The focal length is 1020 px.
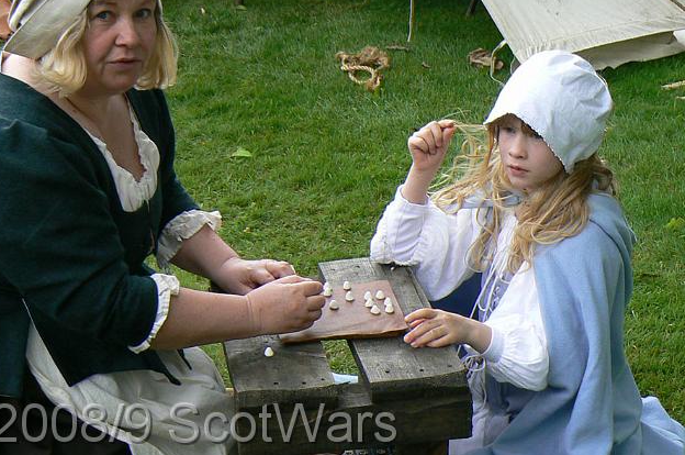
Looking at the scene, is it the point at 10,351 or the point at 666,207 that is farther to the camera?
the point at 666,207

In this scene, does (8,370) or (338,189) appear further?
(338,189)

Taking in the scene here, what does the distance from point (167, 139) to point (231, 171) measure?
2.47 metres

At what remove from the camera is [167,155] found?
8.61 feet

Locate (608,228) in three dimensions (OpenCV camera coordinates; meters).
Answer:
(0.66, 0.00, 2.54)

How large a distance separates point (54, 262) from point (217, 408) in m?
0.62

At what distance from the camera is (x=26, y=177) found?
1957 millimetres

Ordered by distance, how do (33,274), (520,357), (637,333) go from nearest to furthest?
(33,274) < (520,357) < (637,333)

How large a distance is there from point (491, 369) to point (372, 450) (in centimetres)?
58

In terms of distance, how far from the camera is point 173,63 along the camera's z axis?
2.35 metres

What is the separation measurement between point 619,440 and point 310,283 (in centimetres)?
96

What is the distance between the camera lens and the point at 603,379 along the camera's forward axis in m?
2.49

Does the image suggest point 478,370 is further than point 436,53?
No

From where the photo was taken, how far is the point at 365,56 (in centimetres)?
638

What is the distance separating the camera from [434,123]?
2.65 m

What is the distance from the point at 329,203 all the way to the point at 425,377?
2.54 m

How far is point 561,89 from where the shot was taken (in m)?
2.48

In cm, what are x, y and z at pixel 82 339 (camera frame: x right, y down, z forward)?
(-56, 24, 219)

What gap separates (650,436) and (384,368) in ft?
3.51

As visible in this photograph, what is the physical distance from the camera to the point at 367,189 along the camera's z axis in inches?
189

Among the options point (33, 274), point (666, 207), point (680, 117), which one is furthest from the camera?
point (680, 117)

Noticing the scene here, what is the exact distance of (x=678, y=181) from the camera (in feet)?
15.9

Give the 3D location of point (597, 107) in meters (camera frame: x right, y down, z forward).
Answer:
(0.63, -0.30, 2.52)
